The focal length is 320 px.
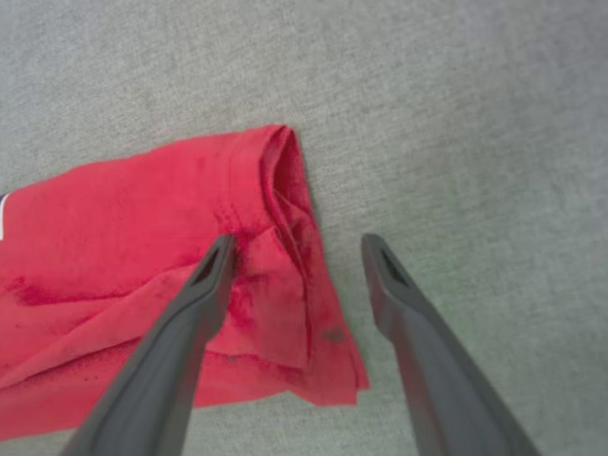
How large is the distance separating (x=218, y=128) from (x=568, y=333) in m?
0.152

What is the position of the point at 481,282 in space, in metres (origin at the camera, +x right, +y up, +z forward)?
(0.063, -0.020, 0.114)

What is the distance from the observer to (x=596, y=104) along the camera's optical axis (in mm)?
104

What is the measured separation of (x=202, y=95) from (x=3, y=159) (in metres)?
0.127

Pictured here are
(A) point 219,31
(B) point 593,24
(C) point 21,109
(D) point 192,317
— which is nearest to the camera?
(D) point 192,317

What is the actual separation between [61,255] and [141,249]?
4.4cm

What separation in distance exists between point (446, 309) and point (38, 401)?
0.635 ft

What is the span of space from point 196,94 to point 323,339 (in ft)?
0.380

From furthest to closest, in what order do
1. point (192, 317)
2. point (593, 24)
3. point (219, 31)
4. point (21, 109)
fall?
point (21, 109) → point (219, 31) → point (593, 24) → point (192, 317)

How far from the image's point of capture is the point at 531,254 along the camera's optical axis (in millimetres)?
110

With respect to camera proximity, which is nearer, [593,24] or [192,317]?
[192,317]

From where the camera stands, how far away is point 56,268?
14.1 centimetres

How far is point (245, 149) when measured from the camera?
11.2 cm

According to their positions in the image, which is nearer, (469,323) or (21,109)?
(469,323)

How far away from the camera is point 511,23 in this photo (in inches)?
4.31

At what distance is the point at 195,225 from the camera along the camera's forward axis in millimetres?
121

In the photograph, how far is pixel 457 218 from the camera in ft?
0.377

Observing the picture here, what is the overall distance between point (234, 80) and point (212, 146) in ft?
0.111

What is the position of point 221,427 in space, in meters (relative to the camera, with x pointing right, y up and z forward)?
(-0.038, -0.091, 0.142)

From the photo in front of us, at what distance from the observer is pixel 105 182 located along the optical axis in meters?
0.133

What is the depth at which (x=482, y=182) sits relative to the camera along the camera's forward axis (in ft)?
0.371

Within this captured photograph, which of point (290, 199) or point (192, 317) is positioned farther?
point (290, 199)

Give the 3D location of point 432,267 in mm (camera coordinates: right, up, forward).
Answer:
(47, -15, 117)
